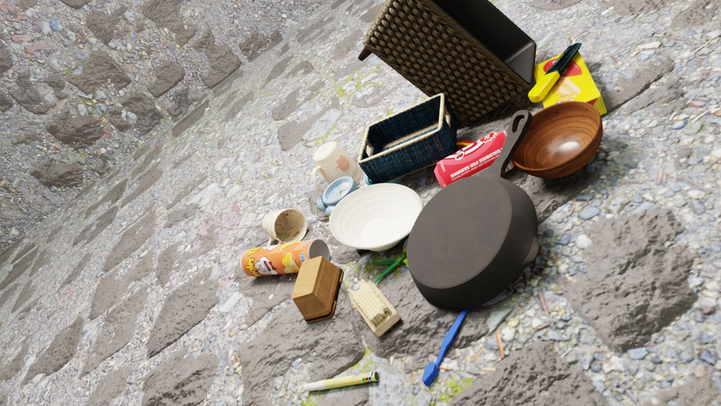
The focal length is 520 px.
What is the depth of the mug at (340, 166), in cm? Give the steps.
Opposite edges: (310, 173), (363, 173)
Actual size ≈ 12.2 cm
Size in pixels = 363 − 310 = 53 px
Depth = focal length × actual size ÷ size in pixels = 520 × 12.2 ÷ 53 = 119.7 cm
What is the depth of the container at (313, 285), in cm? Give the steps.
Opposite edges: (326, 259), (307, 322)
Actual size ≈ 12.2 cm
Size in pixels = √((326 − 307)² + (322 − 259)²) = 66 px
Depth = focal length × actual size ÷ size in pixels = 520 × 12.2 ÷ 66 = 96.1 cm
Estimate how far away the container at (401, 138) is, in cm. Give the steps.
Opposite edges: (358, 164), (456, 119)
Actual size ≈ 21.8 cm
Size in pixels = √((456 − 358)² + (164 − 119)²) = 108 px
Depth = focal length × actual size ÷ size in pixels = 520 × 21.8 ÷ 108 = 105.0 cm
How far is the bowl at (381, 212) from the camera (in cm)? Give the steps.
Opposite edges: (329, 216), (417, 216)
Actual size ≈ 16.5 cm
Size in pixels = 417 − 329 = 88 px
Depth = focal length × actual size ÷ size in pixels = 520 × 16.5 ÷ 88 = 97.5 cm
